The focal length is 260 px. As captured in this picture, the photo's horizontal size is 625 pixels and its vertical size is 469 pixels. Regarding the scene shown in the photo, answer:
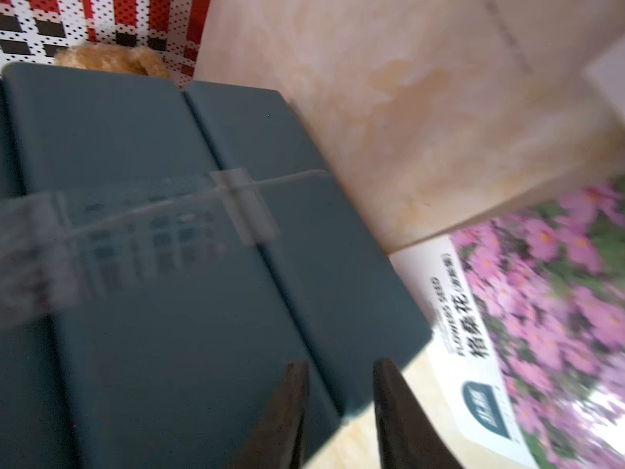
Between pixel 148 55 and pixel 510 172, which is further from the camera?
pixel 148 55

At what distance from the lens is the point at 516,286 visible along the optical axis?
110 mm

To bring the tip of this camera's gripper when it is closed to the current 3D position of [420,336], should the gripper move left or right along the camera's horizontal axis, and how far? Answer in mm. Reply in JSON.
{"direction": "right", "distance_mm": 51}

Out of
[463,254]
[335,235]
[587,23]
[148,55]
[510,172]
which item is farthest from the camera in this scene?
[148,55]

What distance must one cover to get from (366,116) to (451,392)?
0.16m

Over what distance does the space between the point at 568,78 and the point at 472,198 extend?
0.166 ft

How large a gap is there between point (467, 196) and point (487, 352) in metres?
0.08

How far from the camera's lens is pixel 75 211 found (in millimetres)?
110

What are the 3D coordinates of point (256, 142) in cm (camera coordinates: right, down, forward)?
(-3.3, -5.3, 16.5)

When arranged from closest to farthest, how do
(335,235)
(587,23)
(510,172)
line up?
(587,23) < (510,172) < (335,235)

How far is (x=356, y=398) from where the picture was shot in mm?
111

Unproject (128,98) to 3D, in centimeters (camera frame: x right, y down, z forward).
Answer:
(-9.5, -6.6, 14.6)

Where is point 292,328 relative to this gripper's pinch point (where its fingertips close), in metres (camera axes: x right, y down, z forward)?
(-0.018, -0.010, 0.025)

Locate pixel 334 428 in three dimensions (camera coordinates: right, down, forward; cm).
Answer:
(0.9, 7.2, 10.4)

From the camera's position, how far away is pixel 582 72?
80 mm

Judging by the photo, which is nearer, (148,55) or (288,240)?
(288,240)

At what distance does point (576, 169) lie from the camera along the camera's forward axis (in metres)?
0.09

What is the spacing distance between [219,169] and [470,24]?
134 mm

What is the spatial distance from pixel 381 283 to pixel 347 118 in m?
0.10

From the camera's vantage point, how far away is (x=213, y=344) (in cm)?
10.5

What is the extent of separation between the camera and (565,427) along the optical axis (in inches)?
4.21

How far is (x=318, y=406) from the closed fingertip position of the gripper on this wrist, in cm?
1.9

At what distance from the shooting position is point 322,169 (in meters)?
0.18

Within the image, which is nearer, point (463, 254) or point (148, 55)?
point (463, 254)

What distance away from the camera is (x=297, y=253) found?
0.444ft

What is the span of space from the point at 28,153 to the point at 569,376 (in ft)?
0.77

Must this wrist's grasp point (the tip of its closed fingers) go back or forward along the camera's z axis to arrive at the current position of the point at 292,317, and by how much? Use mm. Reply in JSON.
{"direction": "forward", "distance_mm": 28}
